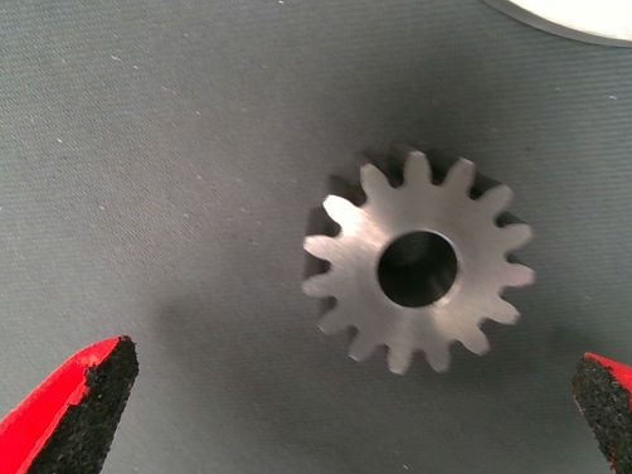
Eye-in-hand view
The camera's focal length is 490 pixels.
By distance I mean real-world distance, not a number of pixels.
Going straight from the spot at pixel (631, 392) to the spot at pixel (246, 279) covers 3.1 in.
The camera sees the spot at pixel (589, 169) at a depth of 4.2 in.
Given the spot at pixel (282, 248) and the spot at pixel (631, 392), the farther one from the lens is the spot at pixel (282, 248).
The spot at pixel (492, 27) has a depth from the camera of 3.9 in.
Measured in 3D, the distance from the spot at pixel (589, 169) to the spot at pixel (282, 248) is 2.8 in.
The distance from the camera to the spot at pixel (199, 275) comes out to 4.5 in.
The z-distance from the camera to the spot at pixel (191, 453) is 5.1 in.
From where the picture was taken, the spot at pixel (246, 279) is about 4.5 in away.
